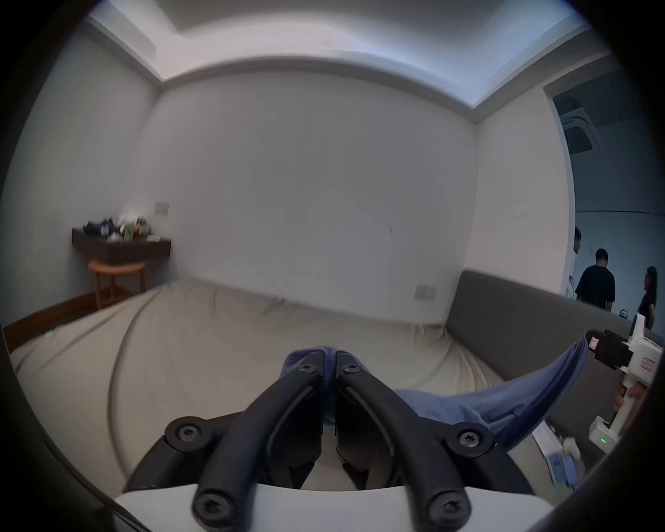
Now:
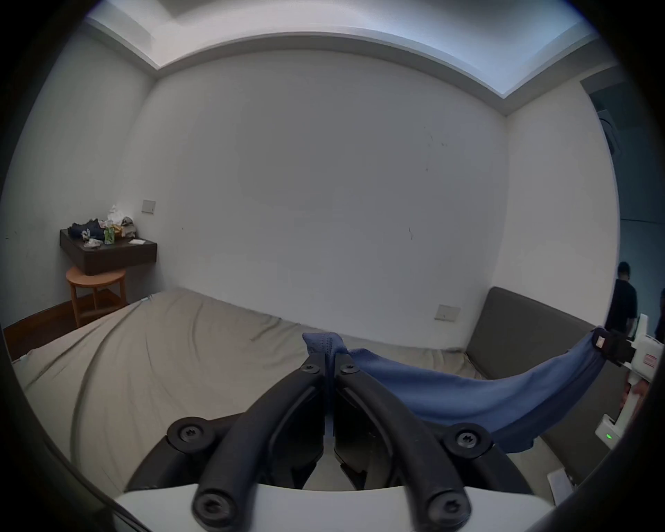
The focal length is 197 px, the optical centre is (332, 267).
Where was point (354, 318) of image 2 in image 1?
[345, 296]
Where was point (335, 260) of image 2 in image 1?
[328, 249]
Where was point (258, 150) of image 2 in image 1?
[263, 160]
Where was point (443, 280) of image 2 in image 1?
[418, 264]
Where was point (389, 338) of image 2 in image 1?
[375, 314]
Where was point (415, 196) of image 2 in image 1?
[392, 195]
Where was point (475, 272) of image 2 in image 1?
[447, 257]
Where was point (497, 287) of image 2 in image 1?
[469, 269]
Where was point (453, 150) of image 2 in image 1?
[425, 155]
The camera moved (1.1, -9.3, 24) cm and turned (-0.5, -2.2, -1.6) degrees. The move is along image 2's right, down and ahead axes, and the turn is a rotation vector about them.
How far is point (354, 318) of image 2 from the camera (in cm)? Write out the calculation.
Same point in image 1: (345, 296)
Lens distortion: small
With the camera's turn undone = (345, 296) rotated by (0.5, 2.2, 1.6) degrees = (352, 295)
Shift in y = 295 - 318 = -23 px
Pixels from centre = 295 - 267 = 28 px
Depth = (focal length × move down - pixels from centre × move ahead) / shift = (197 × (-9.3) - 28 × 24) / (-23) = (-1832.1 - 672) / (-23) = -2504.1 / (-23) = 108.9 cm
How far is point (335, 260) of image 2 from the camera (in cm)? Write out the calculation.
Same point in image 1: (328, 249)
Lens distortion: small
With the camera's turn undone = (328, 249) rotated by (0.5, 2.2, 1.6) degrees = (336, 247)
Shift in y = 247 - 260 = -13 px
Pixels from centre = 247 - 267 = -20 px
Depth = (focal length × move down - pixels from centre × move ahead) / shift = (197 × (-9.3) - (-20) × 24) / (-13) = (-1832.1 - (-480)) / (-13) = -1352.1 / (-13) = 104.0 cm
